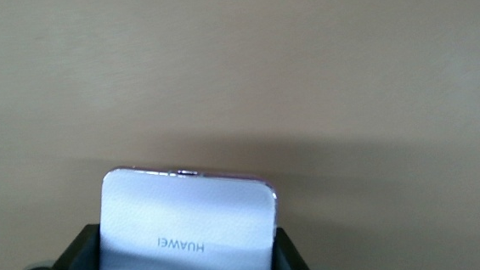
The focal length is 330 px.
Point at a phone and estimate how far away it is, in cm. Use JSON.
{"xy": [188, 235], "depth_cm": 13.2}
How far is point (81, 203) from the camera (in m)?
0.199
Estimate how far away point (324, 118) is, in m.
0.195
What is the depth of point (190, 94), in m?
0.196
